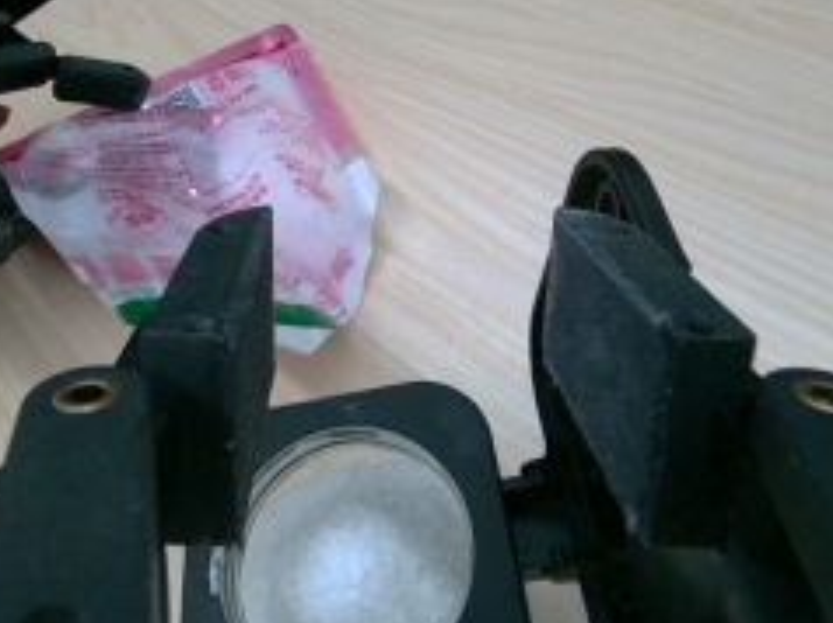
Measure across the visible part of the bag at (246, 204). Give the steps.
Actual size: about 12.9 cm
Edge pixels: (88, 284), (361, 148)
Size in the image = sqrt((361 - 88)^2 + (284 - 148)^2) = 305 px
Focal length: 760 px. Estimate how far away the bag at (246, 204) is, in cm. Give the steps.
Depth = focal length * actual size / size in the image = 760 * 12.9 / 305 = 32.1 cm
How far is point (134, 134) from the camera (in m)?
0.325
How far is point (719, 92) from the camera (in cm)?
32.5
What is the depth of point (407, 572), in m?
0.176
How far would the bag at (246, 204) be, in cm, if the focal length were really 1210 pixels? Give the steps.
Depth = focal length * actual size / size in the image = 1210 * 12.9 / 305 = 51.2 cm
